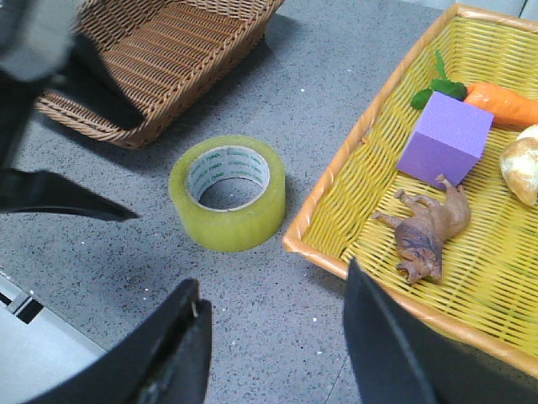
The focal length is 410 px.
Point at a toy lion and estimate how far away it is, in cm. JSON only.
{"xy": [429, 231], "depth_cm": 34.6}
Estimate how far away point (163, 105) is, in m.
0.435
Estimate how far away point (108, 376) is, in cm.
6.9
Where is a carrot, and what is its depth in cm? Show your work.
Location: (504, 101)
Edge pixels: (494, 126), (508, 89)
Span in pixels = sqrt((508 - 494)^2 + (126 - 89)^2) = 40 px
True span ≈ 4.0 cm
Depth = focal length * true span / span in pixels = 410 * 4.0 / 40 = 41.0 cm
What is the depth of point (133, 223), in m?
0.424
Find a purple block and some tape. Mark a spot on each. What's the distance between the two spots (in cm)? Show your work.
Purple block: pixel (445, 139), depth ≈ 37.3 cm
Tape: pixel (228, 222), depth ≈ 36.3 cm
Difference across the image ≈ 20.7 cm
Depth difference = 37.3 - 36.3 = 1.0 cm
Distance = sqrt(difference across the image^2 + depth difference^2) = sqrt(20.7^2 + 1.0^2) = 20.7 cm
